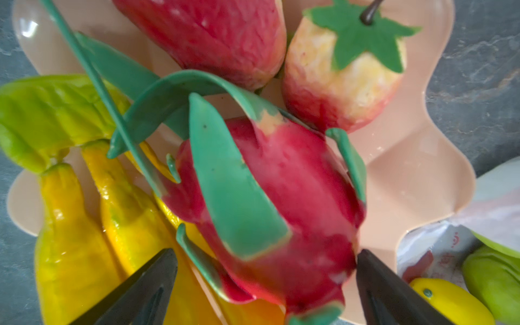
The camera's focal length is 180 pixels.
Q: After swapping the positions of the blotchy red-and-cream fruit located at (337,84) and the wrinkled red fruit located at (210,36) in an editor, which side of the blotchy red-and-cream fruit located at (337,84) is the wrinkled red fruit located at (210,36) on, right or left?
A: right
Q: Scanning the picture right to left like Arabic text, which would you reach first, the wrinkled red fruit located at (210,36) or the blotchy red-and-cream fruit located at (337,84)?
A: the blotchy red-and-cream fruit
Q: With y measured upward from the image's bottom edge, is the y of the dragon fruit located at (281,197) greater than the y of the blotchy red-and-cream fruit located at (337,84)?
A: no
